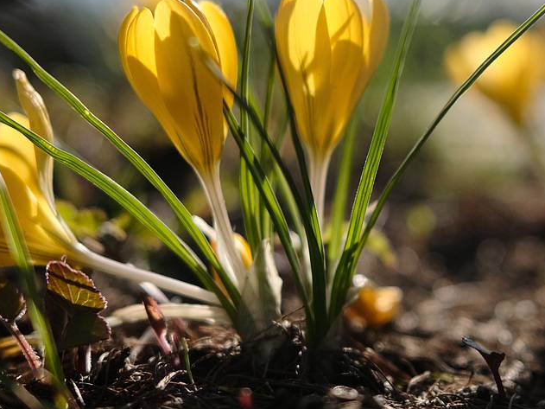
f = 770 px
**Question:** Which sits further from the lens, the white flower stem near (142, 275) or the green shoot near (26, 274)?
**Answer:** white flower stem

